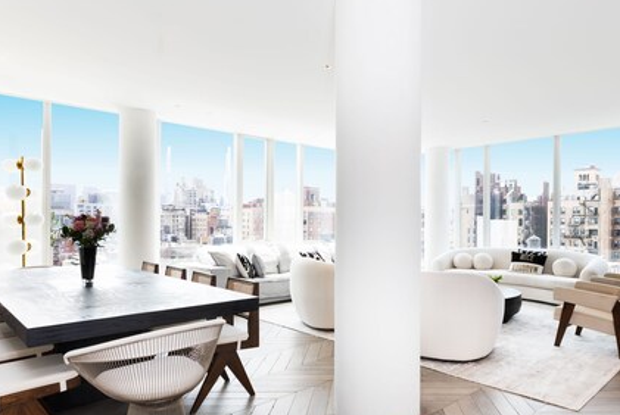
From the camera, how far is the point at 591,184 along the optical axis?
694 cm

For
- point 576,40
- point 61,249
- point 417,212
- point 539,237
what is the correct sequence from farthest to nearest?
point 539,237
point 61,249
point 576,40
point 417,212

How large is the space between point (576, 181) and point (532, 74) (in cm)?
373

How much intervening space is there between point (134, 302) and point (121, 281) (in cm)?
97

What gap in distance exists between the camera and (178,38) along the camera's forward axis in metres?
3.78

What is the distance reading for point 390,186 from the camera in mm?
2532

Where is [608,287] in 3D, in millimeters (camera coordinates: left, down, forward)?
(-2938, 787, 4188)

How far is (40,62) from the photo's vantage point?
4.46 m

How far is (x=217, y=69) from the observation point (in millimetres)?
4510

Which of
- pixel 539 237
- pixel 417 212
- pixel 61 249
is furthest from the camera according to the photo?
pixel 539 237

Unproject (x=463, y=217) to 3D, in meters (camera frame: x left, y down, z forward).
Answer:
(-3.05, 0.19, 8.83)

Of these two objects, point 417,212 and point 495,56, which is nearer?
point 417,212

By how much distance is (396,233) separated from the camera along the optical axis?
8.33 ft

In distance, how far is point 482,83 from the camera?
4.60m

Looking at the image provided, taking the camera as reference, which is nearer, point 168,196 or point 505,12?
point 505,12

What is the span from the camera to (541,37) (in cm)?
340

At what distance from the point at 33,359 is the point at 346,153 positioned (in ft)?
6.57

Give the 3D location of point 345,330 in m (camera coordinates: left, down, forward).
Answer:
(-0.21, 0.71, 2.63)

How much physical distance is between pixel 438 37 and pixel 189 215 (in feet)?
16.6

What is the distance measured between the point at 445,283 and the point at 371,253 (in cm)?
149

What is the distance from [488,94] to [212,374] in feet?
13.3

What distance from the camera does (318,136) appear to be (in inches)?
303

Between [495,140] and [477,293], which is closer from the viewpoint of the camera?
[477,293]
